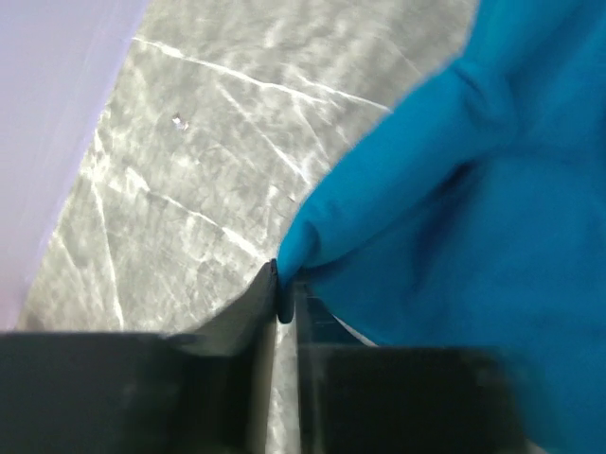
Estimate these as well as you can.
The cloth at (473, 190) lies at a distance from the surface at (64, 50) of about thirty centimetres.
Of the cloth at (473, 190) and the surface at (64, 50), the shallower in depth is the cloth at (473, 190).
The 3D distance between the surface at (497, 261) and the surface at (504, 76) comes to eight centimetres.
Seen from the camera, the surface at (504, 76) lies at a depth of fifteen centimetres.
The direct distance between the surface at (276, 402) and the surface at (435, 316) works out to twelve centimetres.
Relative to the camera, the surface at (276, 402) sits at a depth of twenty-three centimetres.
